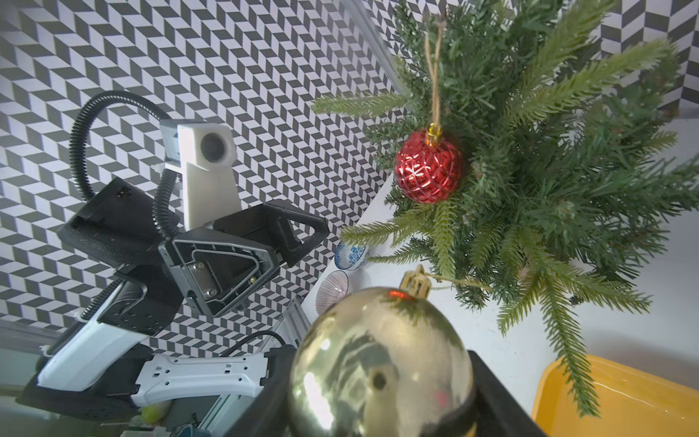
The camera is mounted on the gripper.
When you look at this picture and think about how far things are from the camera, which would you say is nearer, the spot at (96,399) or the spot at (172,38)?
The spot at (96,399).
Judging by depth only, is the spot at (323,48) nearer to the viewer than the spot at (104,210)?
No.
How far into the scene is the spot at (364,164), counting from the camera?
About 79.2 centimeters.
